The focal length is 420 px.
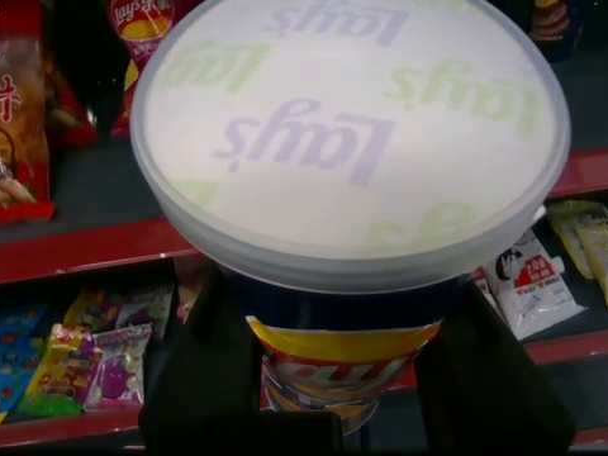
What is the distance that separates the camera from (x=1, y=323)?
2.715 feet

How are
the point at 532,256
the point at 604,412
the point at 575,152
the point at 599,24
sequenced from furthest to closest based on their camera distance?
the point at 604,412 → the point at 532,256 → the point at 599,24 → the point at 575,152

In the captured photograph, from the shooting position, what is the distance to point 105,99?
0.556 m

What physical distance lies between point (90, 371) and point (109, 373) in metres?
0.044

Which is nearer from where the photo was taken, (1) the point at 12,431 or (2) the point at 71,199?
(2) the point at 71,199

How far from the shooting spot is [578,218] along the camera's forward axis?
849mm

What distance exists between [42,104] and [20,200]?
125 millimetres

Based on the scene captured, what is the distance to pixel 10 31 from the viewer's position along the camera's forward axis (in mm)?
455

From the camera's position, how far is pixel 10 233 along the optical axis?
404mm

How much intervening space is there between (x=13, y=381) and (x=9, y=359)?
5.1cm

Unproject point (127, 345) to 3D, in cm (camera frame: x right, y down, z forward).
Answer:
(-31.7, 21.1, 73.2)

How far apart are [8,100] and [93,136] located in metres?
0.106

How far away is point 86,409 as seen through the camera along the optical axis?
69.5cm

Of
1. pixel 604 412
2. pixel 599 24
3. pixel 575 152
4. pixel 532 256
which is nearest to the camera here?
pixel 575 152

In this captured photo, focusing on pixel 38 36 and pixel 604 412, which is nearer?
pixel 38 36

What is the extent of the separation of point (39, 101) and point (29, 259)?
0.185m

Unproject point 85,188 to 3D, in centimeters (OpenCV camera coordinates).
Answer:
(-23.6, -4.3, 44.2)

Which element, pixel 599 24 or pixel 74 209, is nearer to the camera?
pixel 74 209

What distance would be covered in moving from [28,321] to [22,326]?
0.014 m

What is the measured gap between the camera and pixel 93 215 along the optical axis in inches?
15.92

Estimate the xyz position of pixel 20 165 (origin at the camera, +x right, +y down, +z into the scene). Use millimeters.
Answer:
(-288, -64, 417)

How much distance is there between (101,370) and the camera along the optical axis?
0.715 metres

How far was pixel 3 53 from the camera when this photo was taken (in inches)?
17.49
